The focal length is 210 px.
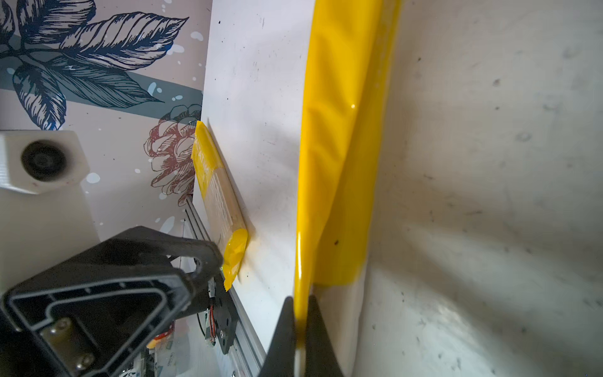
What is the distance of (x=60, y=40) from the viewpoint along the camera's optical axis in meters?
0.400

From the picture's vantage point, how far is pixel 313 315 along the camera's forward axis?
7.9 centimetres

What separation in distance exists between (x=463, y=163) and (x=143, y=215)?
68.9 cm

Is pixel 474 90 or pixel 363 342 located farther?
pixel 363 342

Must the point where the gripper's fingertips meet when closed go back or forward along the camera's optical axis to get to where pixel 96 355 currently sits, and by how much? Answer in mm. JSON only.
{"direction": "forward", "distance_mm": 18}

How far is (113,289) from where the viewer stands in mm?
104

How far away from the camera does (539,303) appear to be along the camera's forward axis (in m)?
0.079

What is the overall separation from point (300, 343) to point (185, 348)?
65.2 centimetres

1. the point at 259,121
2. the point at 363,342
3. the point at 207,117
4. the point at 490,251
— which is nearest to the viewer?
the point at 490,251

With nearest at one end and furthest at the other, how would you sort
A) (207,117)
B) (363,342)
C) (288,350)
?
(288,350) → (363,342) → (207,117)

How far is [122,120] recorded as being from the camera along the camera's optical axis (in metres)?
0.483

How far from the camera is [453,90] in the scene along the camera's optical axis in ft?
0.331

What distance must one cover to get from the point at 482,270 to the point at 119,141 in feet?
2.139

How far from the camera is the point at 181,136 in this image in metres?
0.558

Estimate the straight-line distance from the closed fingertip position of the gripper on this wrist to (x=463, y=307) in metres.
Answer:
0.076

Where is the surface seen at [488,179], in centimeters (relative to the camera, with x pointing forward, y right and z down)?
(9.1, 8.1, -0.2)

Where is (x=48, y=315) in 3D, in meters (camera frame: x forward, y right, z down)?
(0.100, -0.119, 0.057)

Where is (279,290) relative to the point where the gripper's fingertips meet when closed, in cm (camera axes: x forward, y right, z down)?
(12.6, -2.1, 5.2)

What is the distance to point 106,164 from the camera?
0.490 m

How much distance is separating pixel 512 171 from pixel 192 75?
24.59 inches

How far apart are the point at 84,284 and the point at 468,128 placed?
0.191 m

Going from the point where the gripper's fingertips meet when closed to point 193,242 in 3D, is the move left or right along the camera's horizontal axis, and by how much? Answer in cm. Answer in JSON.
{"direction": "left", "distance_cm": 6.6}

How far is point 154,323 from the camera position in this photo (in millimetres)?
110

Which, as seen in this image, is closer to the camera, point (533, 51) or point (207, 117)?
point (533, 51)

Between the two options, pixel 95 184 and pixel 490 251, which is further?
pixel 95 184

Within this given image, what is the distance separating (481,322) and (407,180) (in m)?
0.067

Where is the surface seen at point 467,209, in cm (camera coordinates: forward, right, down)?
(9.7, 7.6, 1.0)
